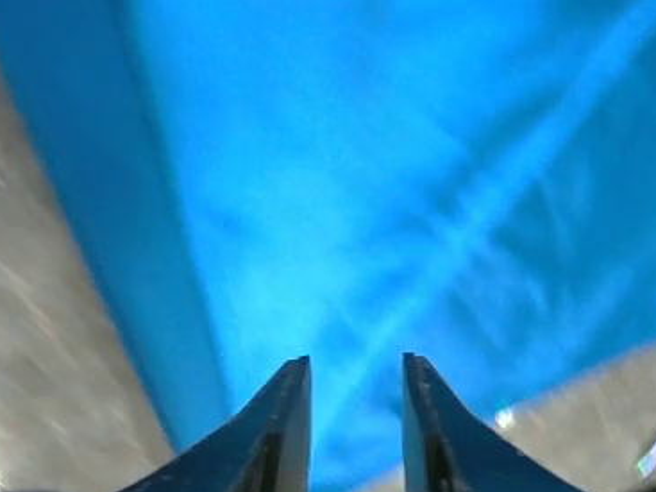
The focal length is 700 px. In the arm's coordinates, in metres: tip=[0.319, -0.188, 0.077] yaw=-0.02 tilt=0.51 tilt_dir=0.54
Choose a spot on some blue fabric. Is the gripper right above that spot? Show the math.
Blue fabric: at (361, 110)
Spot straight below the gripper: (257, 232)
Error right in the image: about 0.033 m
Error up in the image: about 0.030 m
Image right, in the arm's axes = (cos(yaw), sin(yaw)) = (cos(-0.02), sin(-0.02)) = (1.000, -0.020)
Image up, in the arm's axes = (-sin(yaw), cos(yaw)) = (0.020, 1.000)
Move = error right * image right + error up * image up = 0.033 * (1.000, -0.020) + 0.030 * (0.020, 1.000) = (0.034, 0.029) m
Target = tip + move = (0.319, -0.188) + (0.034, 0.029) = (0.353, -0.159) m
Distance to move = sqrt(0.034^2 + 0.029^2) = 0.045 m
Lined up (within 0.02 m)? 0.045 >= 0.02, so no
